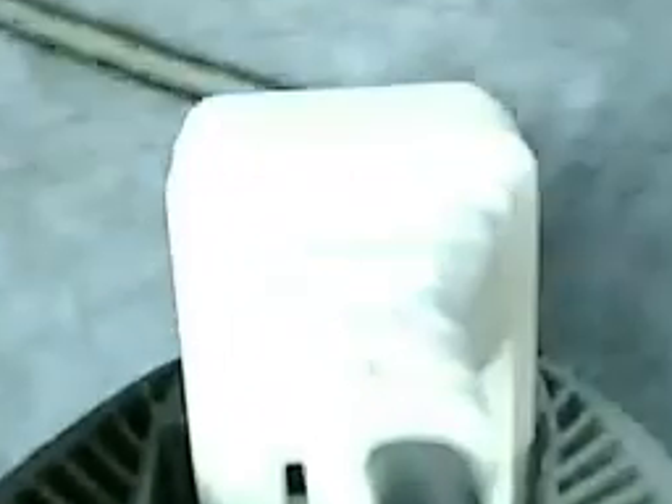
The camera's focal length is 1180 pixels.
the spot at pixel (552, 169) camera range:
141 mm
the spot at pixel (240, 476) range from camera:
107 mm
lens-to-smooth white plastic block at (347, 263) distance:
98 mm
